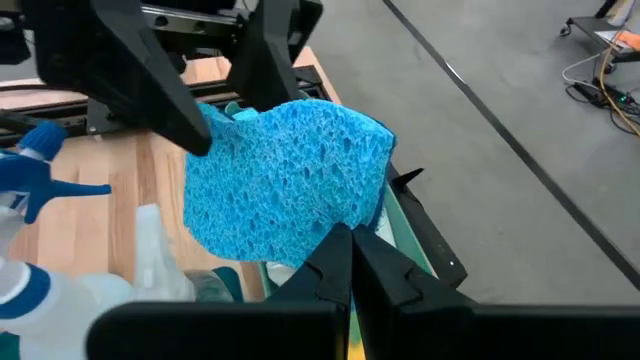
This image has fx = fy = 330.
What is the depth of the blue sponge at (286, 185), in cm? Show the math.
Real size ~ 6.1 cm
Endpoints: (277, 261), (297, 101)
Size in the image = sqrt((297 - 277)**2 + (261 - 101)**2) = 161 px
Depth = focal length * real size / size in the image = 330 * 6.1 / 161 = 12.5 cm
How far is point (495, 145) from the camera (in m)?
1.884
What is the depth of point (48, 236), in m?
0.465
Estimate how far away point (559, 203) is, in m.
1.687
